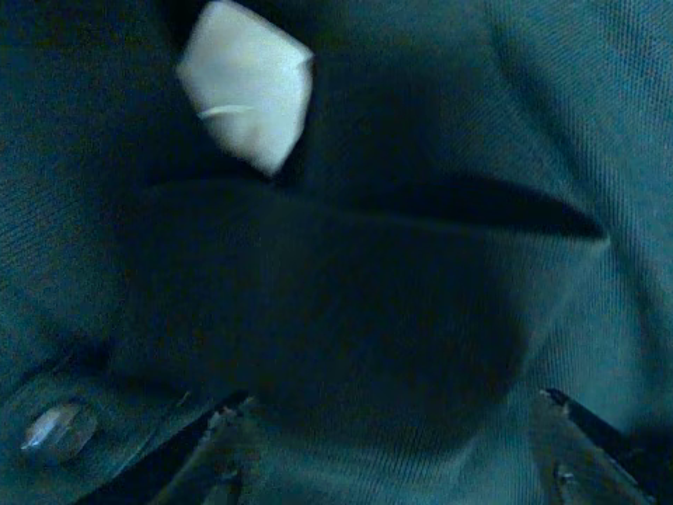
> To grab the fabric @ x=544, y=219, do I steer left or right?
The fabric @ x=544, y=219? right.
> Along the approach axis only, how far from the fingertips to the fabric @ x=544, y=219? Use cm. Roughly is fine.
Something like 3 cm.
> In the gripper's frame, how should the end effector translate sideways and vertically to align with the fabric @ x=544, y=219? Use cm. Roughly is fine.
You'd move 4 cm right and 3 cm up.
